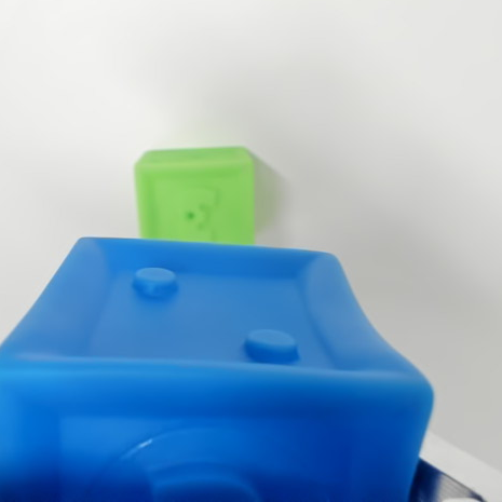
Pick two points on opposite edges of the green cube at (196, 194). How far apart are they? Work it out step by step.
Actual size ≈ 5.4 cm
Endpoints: (137, 193), (254, 196)
Size in the image = √((254 − 137)² + (196 − 193)²) = 117 px
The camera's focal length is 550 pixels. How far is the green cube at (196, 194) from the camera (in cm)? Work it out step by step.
Depth = focal length × actual size / size in the image = 550 × 5.4 / 117 = 25.4 cm
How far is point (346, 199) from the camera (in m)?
0.304
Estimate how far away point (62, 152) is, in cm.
29.7
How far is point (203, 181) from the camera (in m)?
0.252
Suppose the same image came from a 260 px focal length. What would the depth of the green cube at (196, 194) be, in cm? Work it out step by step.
Depth = focal length × actual size / size in the image = 260 × 5.4 / 117 = 12.0 cm
